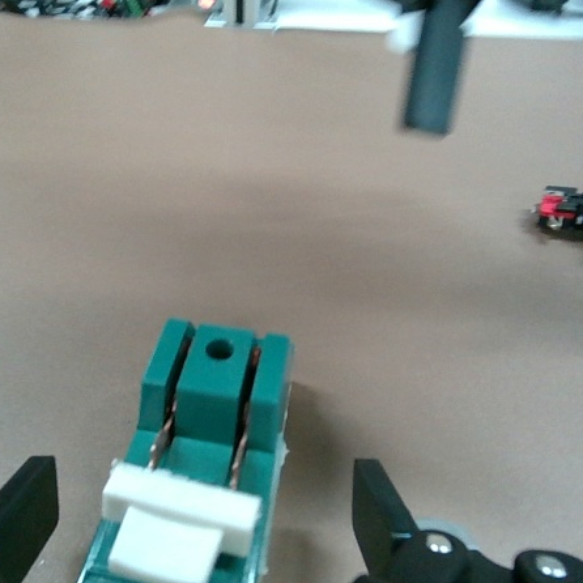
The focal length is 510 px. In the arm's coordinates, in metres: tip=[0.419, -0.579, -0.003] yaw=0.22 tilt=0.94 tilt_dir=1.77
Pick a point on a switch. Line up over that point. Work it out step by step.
Switch: at (205, 434)
Going straight down, the gripper lands at: (205, 487)
Gap right in the image ≈ 0.001 m
Gap up in the image ≈ 0.002 m
Image right, in the arm's axes = (cos(yaw), sin(yaw)) = (cos(0.22), sin(0.22)) = (0.976, 0.218)
Image up, in the arm's axes = (-sin(yaw), cos(yaw)) = (-0.218, 0.976)
Move = gap right · image right + gap up · image up = 0.001 · (0.976, 0.218) + 0.002 · (-0.218, 0.976) = (0.001, 0.002) m
New position = tip + move = (0.419, -0.579) + (0.001, 0.002) = (0.420, -0.577) m
Length of the move = √(0.001² + 0.002²) = 0.002 m
Lined up before moving (within 0.02 m)? 0.002 < 0.02, so yes
